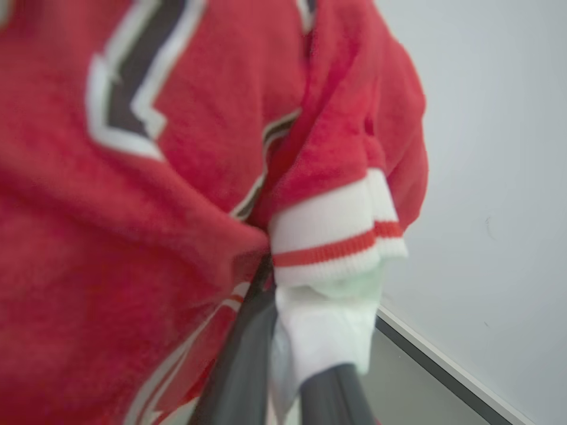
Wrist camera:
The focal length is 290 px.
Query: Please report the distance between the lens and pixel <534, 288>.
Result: About 44.5 cm from the camera.
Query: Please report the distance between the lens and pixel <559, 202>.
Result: About 39.8 cm from the camera.
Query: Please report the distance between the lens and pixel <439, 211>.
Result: About 55.8 cm from the camera.
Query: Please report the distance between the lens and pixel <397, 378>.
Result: About 58.3 cm from the camera.
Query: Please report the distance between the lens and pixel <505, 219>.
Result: About 46.3 cm from the camera.
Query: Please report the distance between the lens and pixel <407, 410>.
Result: About 52.3 cm from the camera.
